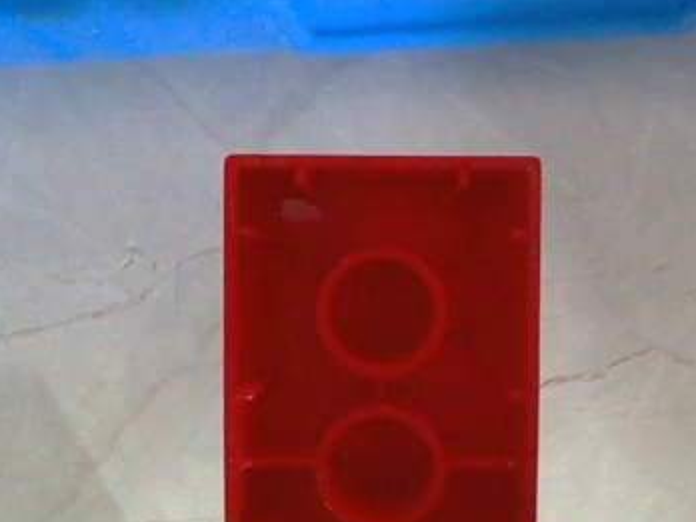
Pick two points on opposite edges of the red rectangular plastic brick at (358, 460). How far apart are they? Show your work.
Physical size ≈ 3.1 cm
Endpoints: (227, 460), (535, 460)
Size in the image = 535 - 227 = 308 px
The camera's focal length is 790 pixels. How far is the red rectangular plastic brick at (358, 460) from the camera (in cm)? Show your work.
Depth = focal length × physical size / size in the image = 790 × 3.1 / 308 = 8.0 cm
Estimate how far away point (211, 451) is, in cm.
17.4
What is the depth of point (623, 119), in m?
0.170
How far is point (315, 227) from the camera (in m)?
0.080
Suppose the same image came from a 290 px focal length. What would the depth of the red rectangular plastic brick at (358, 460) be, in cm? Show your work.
Depth = focal length × physical size / size in the image = 290 × 3.1 / 308 = 2.9 cm
